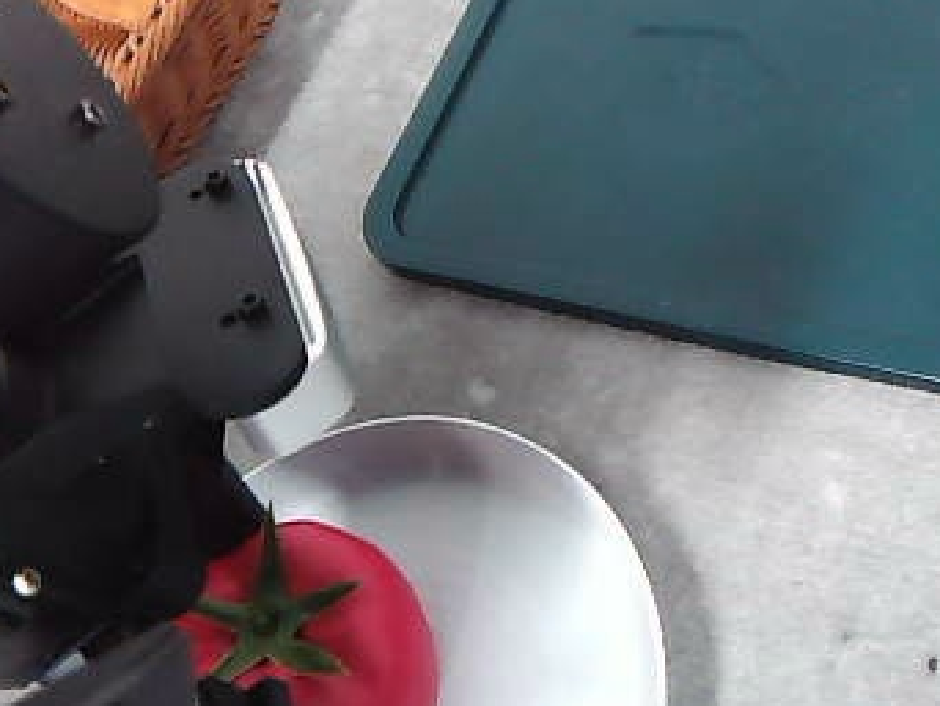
How far does the camera sit from the brown wicker basket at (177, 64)? No need to be exact. Write numbers in words. Forty-seven centimetres.
how far forward must the claw go to be level with the dark green tray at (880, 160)
No need to be exact. Write numbers in words. Twenty-nine centimetres.
Robot self-check: advance 30 centimetres in gripper direction; still short of the tomato? No.
Does aligning the hand with the dark green tray involve moving right? Yes.
Sideways adjustment for the brown wicker basket? No need to be exact. Write numbers in words. Eighteen centimetres left.
In this wrist-cam shot, is the tomato on the left or the right side of the fingers? Left.
